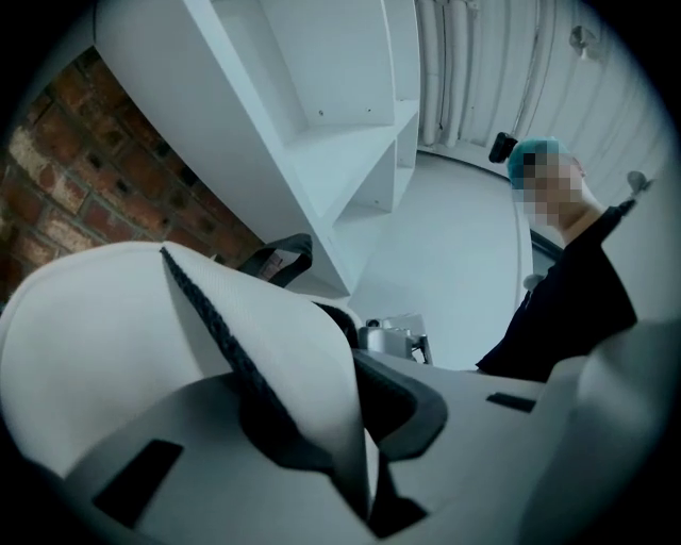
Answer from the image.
Operator: Can you tell how far the surface at (x=250, y=164) is from the camera, in centimetres? Roughly is fine. Digits only.
Robot: 12
Operator: How far is the surface at (x=359, y=204) from me, looking through this camera, in centimetres? Roughly is fine. Digits only.
Robot: 56
Operator: Distance from camera: which is greater, the surface at (x=343, y=237) or the surface at (x=449, y=340)?
Robot: surface at (x=449, y=340)
Operator: I'd like the distance from the camera to the surface at (x=348, y=233). Report lengths in centimetres. Roughly is fine. Digits only.
Robot: 52
Operator: Please tell me the depth of the surface at (x=453, y=306) as seen from the camera. Report lengths in centimetres. Roughly is fine. Digits only.
Robot: 66
Operator: How far is the surface at (x=250, y=164) away from the surface at (x=343, y=237), in centimetres? Roughly is fine. Digits only.
Robot: 41
